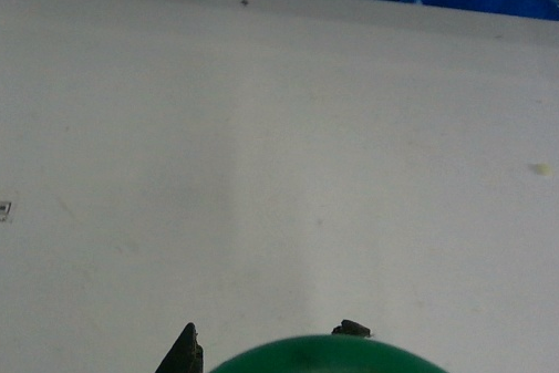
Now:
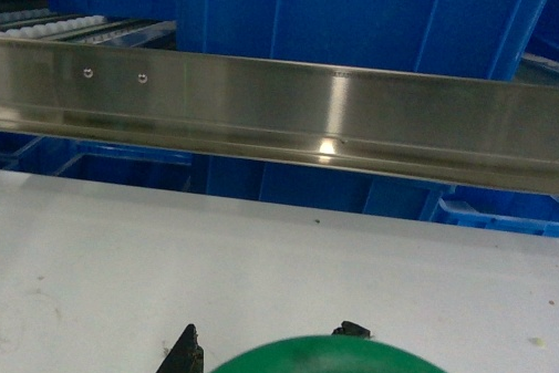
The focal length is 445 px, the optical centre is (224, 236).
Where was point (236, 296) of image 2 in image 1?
[108, 112]
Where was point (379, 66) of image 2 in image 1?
out of view
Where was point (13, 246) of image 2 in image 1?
out of view
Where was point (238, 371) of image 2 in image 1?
on the gripper
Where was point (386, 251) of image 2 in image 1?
[343, 44]
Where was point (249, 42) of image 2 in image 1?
out of view
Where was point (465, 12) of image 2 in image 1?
out of view
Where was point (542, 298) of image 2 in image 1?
[553, 108]
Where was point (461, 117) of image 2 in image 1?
out of view
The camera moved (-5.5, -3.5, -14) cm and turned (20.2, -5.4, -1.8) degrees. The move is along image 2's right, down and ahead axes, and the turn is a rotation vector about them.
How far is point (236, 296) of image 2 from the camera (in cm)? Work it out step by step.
Match in image 1: (108, 112)
Lens distortion: small
Corrected for the turn = (108, 112) rotated by (-20.2, 5.4, 1.8) degrees = (157, 270)
Disparity in x = 157 − 236 = -79 px
Pixels from centre = 157 − 224 = -67 px
Depth = (focal length × move right − pixels from centre × move ahead) / disparity = (445 × (-5.5) − (-67) × (-14)) / (-79) = (-2447.5 − 938) / (-79) = -3385.5 / (-79) = 42.9 cm
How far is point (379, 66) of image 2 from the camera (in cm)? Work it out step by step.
Match in image 1: out of view, so can't triangulate
Estimated depth ≈ 42.0 cm
